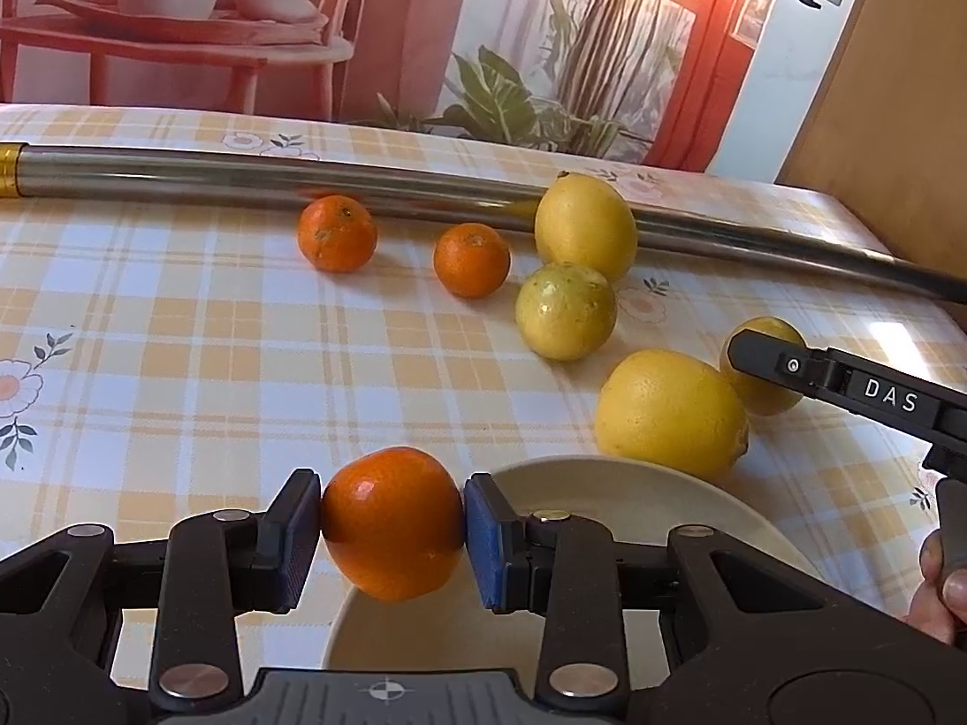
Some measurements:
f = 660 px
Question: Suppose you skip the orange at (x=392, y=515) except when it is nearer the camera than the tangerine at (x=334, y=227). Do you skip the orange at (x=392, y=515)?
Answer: no

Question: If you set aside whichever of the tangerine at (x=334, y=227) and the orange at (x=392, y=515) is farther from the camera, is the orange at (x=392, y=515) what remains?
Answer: yes

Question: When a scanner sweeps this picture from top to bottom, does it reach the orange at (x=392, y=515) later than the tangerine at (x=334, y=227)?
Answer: yes

